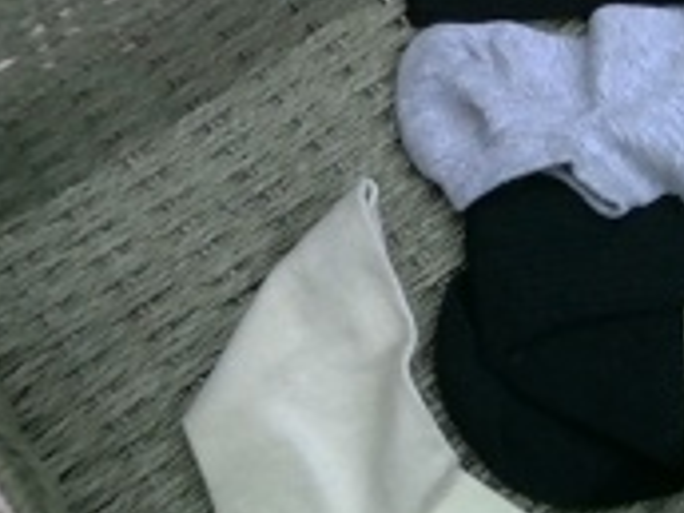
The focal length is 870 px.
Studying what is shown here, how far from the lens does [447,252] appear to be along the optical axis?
0.943 ft

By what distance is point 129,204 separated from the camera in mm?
277

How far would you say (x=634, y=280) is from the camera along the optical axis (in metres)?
0.278

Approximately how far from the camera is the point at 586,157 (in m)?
0.275

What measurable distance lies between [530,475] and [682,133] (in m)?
0.115

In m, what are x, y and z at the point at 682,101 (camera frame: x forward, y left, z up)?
(0.288, -0.107, 0.050)

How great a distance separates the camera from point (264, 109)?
293 mm

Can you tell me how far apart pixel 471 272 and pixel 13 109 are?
0.524 ft

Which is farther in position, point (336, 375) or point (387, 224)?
point (387, 224)

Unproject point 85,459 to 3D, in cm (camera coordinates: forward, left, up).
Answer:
(25.5, 7.7, -6.1)

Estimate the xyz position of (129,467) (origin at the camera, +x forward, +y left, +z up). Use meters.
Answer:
(0.256, 0.064, -0.063)

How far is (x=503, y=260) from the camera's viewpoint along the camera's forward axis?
0.275m

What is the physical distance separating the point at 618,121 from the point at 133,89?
15.8 cm

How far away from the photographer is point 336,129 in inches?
11.59

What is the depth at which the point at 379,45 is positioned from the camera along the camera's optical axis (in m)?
0.305

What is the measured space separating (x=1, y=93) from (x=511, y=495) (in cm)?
20.3

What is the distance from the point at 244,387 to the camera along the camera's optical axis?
9.96 inches

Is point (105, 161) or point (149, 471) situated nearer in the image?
point (149, 471)

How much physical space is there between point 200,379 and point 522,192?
0.381ft
